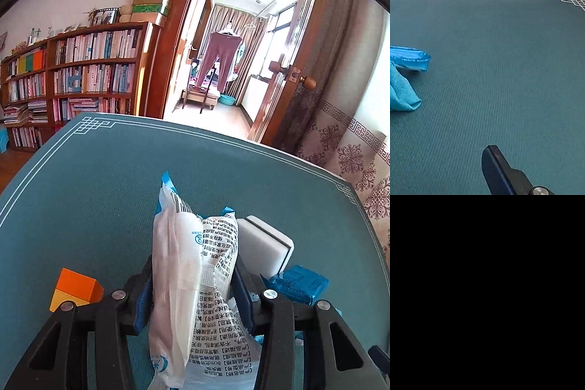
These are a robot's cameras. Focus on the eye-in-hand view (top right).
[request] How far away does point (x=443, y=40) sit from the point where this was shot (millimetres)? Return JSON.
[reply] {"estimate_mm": 293}
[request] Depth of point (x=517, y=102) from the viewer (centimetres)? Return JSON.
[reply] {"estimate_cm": 22.0}
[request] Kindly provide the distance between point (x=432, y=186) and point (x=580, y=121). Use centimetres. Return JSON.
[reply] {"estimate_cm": 14.9}
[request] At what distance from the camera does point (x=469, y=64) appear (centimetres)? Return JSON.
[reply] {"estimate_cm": 25.9}
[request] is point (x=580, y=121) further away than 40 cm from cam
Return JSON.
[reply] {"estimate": false}
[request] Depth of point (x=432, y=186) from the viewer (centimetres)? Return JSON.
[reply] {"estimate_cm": 15.5}
